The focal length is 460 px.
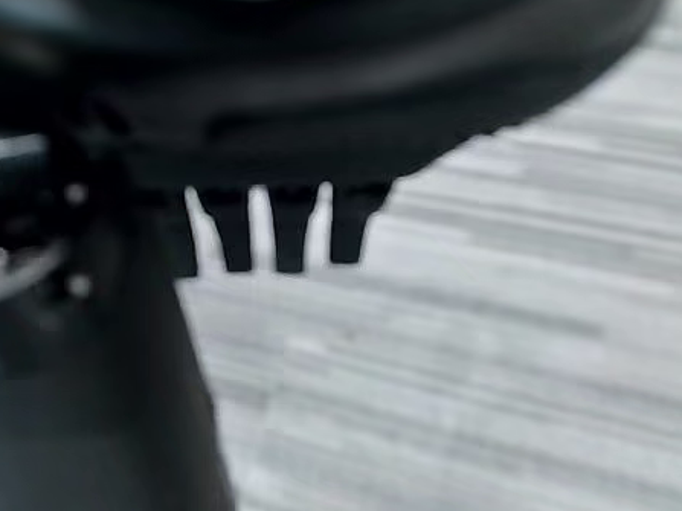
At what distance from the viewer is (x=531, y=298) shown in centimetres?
66.7

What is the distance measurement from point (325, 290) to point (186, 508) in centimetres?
60.3

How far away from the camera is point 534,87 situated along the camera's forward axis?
6.6 centimetres

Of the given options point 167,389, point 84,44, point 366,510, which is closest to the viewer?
point 84,44

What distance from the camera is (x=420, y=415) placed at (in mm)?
609

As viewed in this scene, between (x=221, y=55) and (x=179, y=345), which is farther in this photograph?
(x=179, y=345)

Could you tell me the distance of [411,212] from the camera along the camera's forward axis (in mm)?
726

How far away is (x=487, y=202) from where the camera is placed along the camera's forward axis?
72.8 centimetres

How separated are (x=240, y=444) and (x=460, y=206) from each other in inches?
18.53

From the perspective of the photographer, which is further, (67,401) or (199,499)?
(199,499)

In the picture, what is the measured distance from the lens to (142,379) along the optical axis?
68 mm

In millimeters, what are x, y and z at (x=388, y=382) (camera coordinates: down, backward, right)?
(171, -628, 62)

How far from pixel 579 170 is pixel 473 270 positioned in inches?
8.95

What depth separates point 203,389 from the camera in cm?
8.5

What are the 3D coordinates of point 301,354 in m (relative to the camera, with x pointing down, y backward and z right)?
(0.141, -0.646, -0.057)

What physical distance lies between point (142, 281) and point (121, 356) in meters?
0.012

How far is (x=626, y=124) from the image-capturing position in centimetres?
76.9

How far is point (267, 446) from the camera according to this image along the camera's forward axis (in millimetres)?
600

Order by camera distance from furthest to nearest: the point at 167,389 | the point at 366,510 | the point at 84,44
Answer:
the point at 366,510, the point at 167,389, the point at 84,44

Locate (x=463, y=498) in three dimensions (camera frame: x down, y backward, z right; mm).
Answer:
(294, -570, 146)

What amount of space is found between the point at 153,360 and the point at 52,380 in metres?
0.015

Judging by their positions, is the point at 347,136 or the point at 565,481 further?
the point at 565,481

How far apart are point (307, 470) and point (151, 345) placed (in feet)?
1.911
